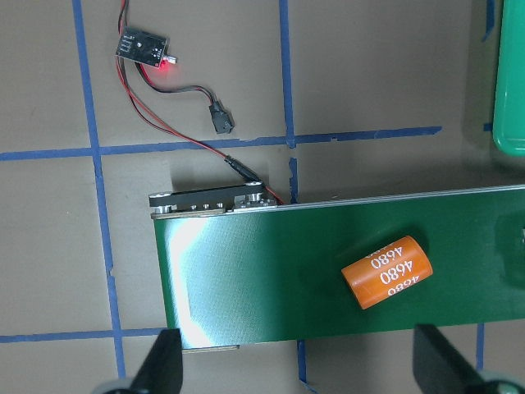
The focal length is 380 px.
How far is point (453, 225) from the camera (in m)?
0.414
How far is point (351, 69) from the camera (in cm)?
45.7
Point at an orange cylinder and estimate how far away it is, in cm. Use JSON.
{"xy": [399, 264], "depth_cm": 40.0}
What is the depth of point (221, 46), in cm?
45.2
